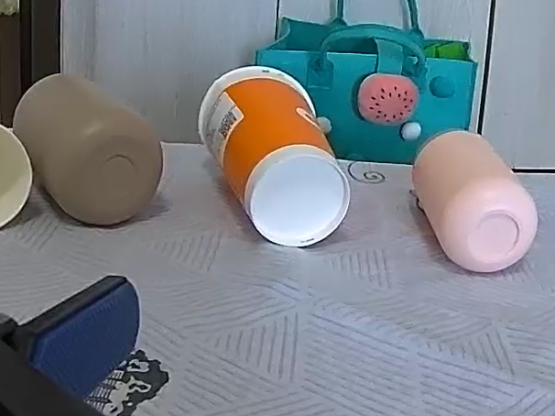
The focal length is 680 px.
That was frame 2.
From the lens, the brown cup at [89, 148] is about 37 centimetres away.
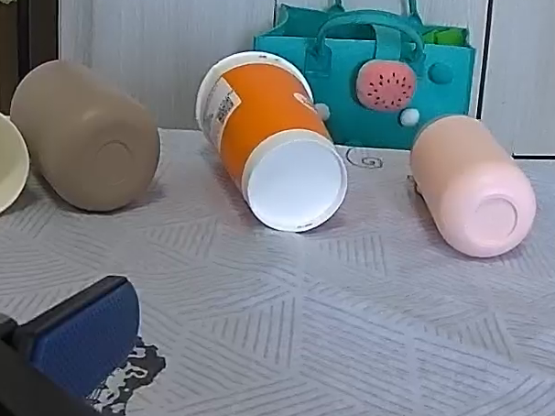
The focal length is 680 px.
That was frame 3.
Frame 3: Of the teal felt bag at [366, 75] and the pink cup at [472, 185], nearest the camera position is the pink cup.
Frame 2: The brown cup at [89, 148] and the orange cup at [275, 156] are 11 centimetres apart.
